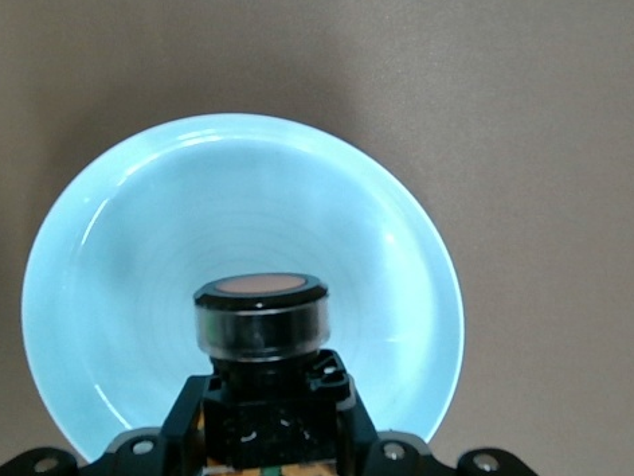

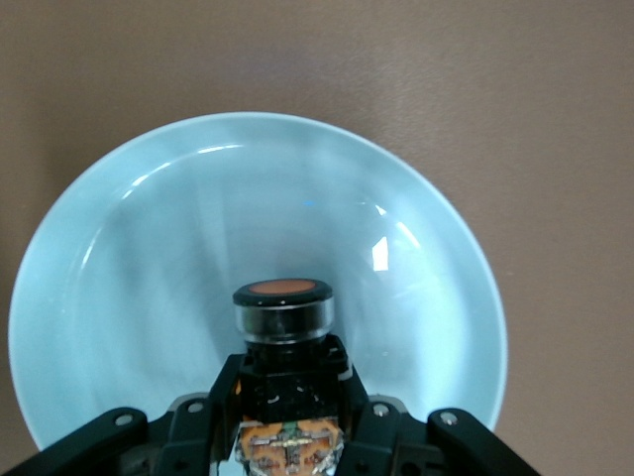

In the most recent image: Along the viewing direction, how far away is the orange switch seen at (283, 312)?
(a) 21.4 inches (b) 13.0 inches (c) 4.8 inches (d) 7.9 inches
(c)
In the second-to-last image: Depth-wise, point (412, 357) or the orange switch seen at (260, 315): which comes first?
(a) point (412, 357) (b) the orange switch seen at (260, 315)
(b)
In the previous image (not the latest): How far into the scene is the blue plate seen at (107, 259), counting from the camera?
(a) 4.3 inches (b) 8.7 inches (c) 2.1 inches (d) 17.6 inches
(b)
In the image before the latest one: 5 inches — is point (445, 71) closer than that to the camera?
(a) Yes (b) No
(b)
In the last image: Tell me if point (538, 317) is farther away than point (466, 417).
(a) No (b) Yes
(b)
